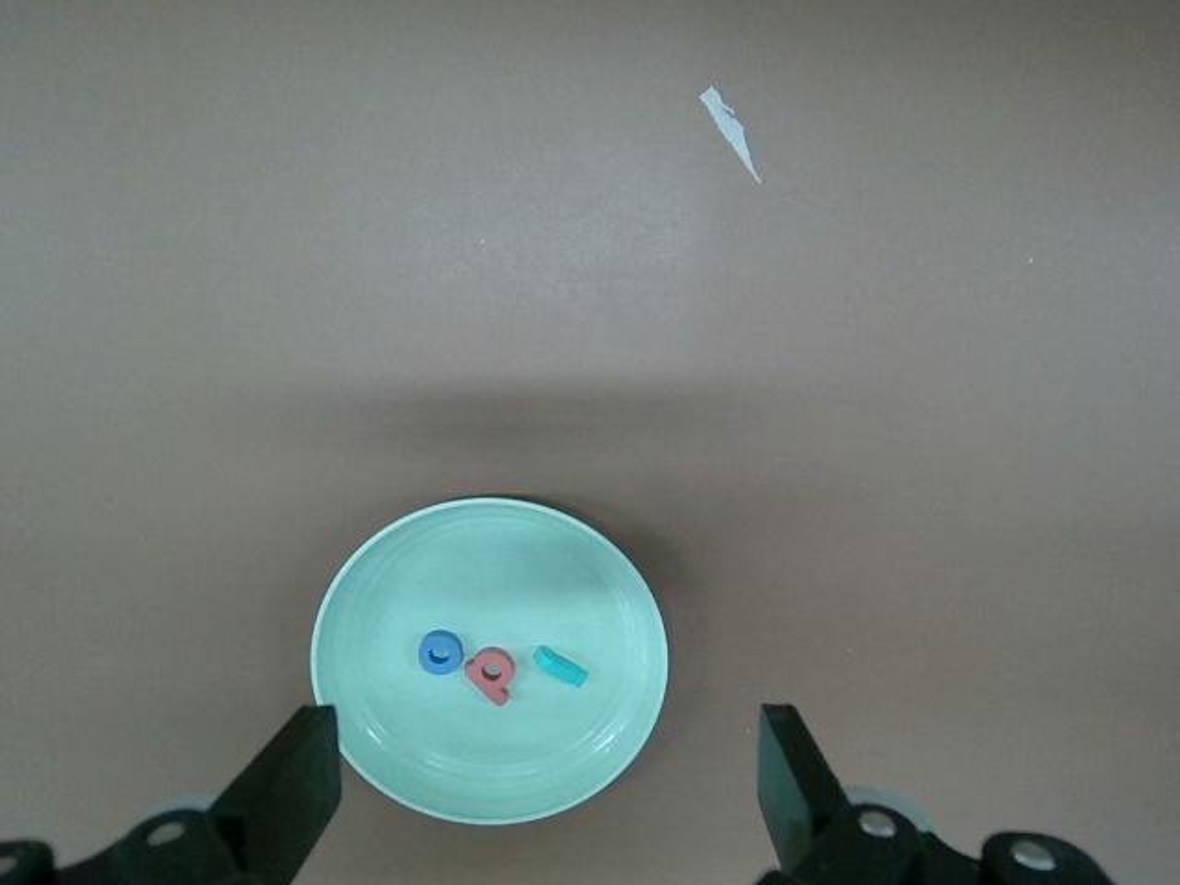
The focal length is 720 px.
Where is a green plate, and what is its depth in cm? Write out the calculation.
Pixel: (513, 576)
Edge pixels: (312, 660), (666, 660)
Size in pixels = 666 - 312 = 354 px
Real size ≈ 19.5 cm
Depth = focal length × real size / size in pixels = 720 × 19.5 / 354 = 39.7 cm
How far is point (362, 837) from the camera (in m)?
0.44
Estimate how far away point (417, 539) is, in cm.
39.7
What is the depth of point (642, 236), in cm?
38.2
